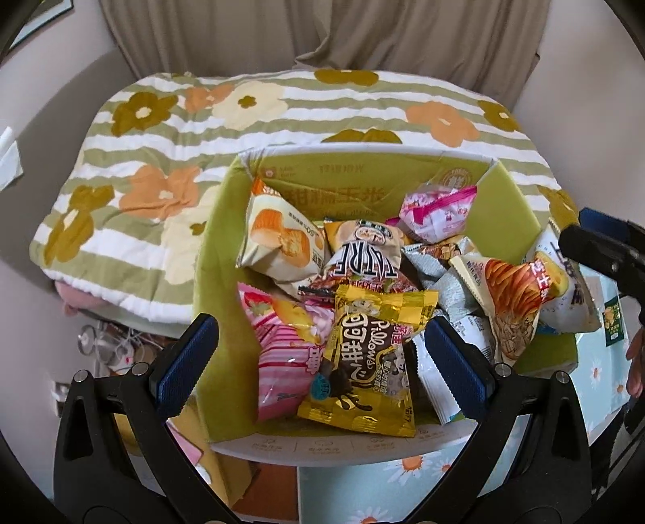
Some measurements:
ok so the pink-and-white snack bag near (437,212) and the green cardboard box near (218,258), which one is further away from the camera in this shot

The pink-and-white snack bag.

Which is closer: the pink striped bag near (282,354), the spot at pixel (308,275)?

The pink striped bag near (282,354).

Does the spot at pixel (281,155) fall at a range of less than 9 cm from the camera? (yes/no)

No.

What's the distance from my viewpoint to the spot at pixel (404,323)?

16.2 cm.

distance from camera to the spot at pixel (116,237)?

43.8 cm.

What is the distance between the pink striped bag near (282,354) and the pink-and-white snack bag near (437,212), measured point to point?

19.4 cm.

